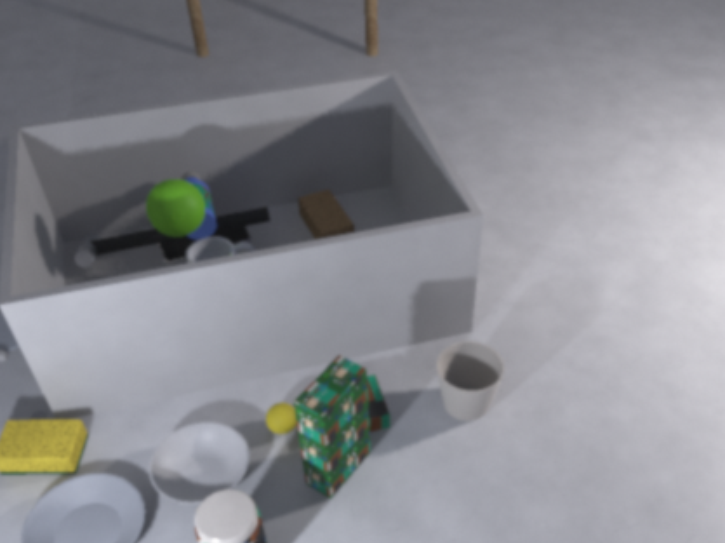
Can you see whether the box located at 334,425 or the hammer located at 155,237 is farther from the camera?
Probably the hammer.
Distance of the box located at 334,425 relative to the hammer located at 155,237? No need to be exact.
0.5m or so.
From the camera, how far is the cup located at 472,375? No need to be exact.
Around 1.1m.
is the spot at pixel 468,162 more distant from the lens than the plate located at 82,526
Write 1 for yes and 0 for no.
1
